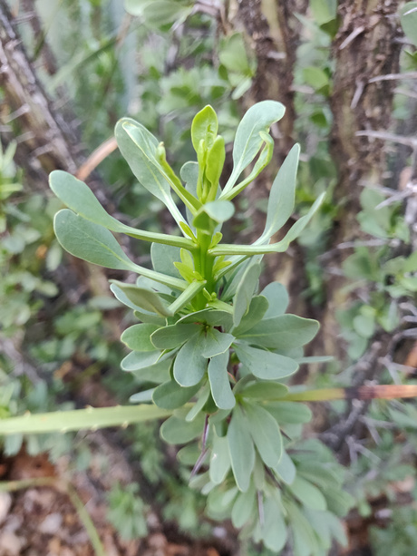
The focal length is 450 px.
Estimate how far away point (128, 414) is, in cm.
24.3
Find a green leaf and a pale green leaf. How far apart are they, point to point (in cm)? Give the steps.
Green leaf: at (96, 211), depth ≈ 15.0 cm
Pale green leaf: at (145, 161), depth ≈ 16.9 cm
Gap in the image plane ≈ 2.6 cm
Depth gap = 16.9 - 15.0 = 1.9 cm
Total distance = √(gap in the image plane² + depth gap²) = √(2.6² + 1.9²) = 3.2 cm
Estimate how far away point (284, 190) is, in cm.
15.3
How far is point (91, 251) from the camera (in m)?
0.157
